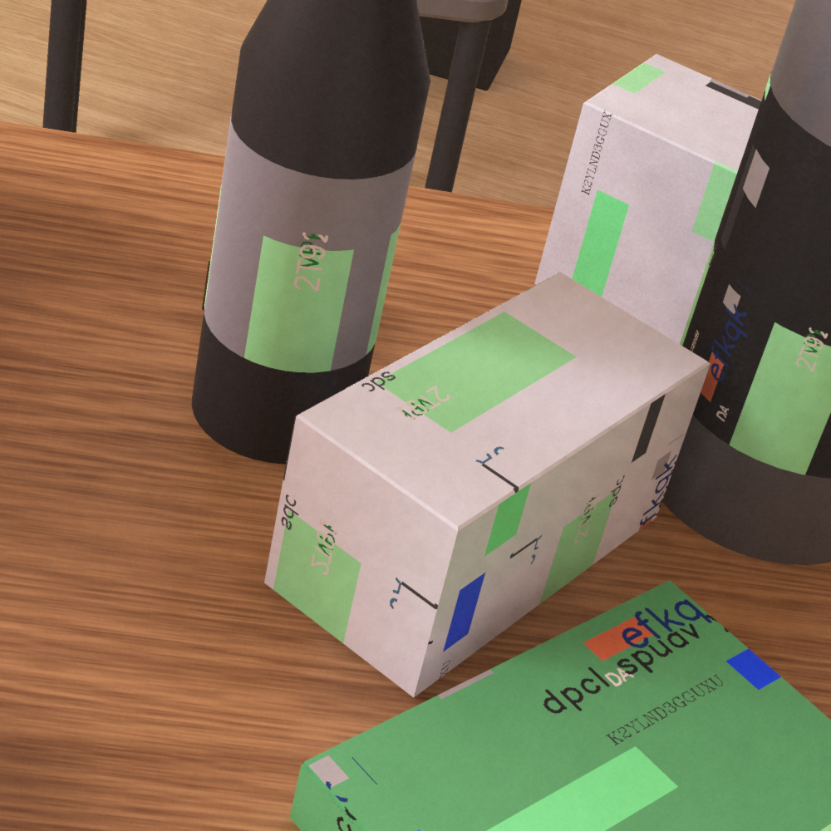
Q1. The spot at (x=205, y=379) from the box @ (x=479, y=476), distance?
A1. 13.4 centimetres.

Q2. The spot at (x=205, y=379) or the spot at (x=512, y=796): which one is farther away from the camera?
A2. The spot at (x=205, y=379).

Q3. For this image, determine the depth of the box @ (x=479, y=476).
A3. 53.4 centimetres.

Q4. I'd like the distance from the camera to the spot at (x=645, y=817).
A4. 50.5 centimetres.

Q5. What distance separates the spot at (x=155, y=336) from the spot at (x=567, y=412)?
A5. 18.2 centimetres.

Q6. Give me the depth of the spot at (x=567, y=412).
A6. 56.6 centimetres.

Q7. Judging by depth only, is the spot at (x=769, y=8) nearer to the viewer than the spot at (x=155, y=336)?
A7. Nope.

Q8. Give me the depth of the spot at (x=752, y=110).
A8. 71.9 centimetres.

